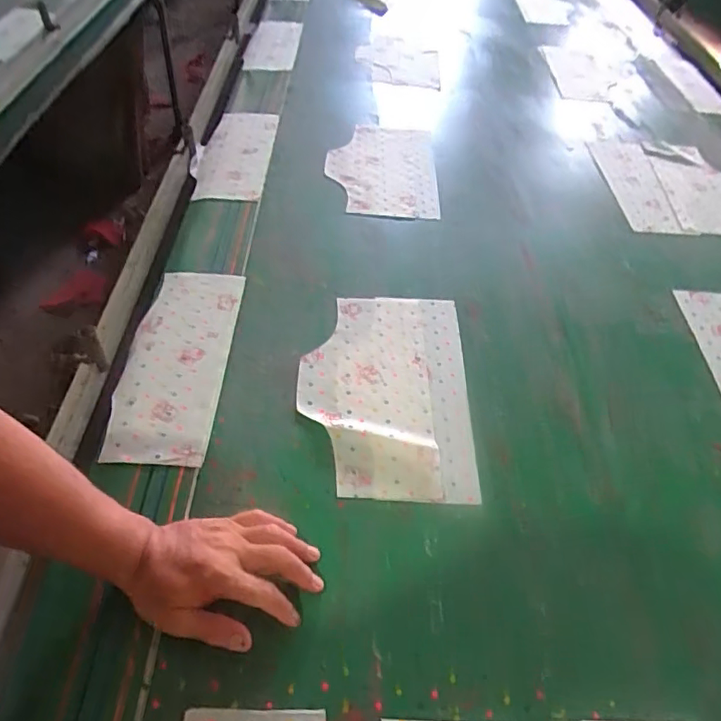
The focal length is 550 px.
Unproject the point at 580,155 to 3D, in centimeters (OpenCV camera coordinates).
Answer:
(45.8, -42.5, 114.1)

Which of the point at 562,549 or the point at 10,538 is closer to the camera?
the point at 10,538

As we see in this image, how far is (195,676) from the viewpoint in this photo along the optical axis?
0.482 metres

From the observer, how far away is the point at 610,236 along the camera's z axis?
946mm

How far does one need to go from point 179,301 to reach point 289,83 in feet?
2.639

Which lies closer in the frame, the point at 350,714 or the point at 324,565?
the point at 350,714

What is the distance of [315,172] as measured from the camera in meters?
1.044

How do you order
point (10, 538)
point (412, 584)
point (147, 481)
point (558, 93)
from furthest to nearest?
point (558, 93) > point (147, 481) > point (412, 584) > point (10, 538)

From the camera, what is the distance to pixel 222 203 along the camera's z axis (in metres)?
0.977

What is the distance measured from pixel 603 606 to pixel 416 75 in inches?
50.75

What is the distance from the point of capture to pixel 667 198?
1090 mm

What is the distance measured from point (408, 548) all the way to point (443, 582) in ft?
0.160

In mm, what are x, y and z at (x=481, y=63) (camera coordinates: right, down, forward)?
(312, -767, 1418)

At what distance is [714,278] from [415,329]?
527 millimetres

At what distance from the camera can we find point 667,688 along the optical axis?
1.661 ft

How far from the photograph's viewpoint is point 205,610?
0.492m

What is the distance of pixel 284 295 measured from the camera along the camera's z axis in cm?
81.9

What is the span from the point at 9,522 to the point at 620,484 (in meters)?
0.617

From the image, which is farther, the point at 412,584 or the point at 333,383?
the point at 333,383

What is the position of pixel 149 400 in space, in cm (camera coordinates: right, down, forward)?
(-25.9, 4.9, 67.3)

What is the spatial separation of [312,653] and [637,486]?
40.6 cm

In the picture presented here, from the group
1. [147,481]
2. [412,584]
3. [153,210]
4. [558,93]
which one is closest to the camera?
[412,584]

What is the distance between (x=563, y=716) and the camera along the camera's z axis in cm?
48.5
